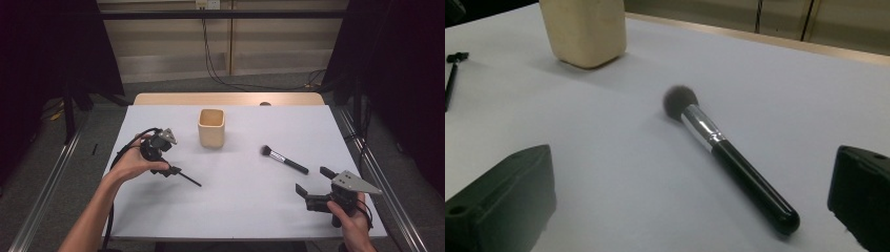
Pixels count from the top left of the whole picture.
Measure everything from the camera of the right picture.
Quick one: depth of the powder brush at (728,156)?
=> 20.6 cm.
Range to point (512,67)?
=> 37.2 cm.
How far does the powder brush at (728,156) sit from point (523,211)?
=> 15.9 cm.
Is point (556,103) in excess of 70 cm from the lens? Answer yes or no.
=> No.
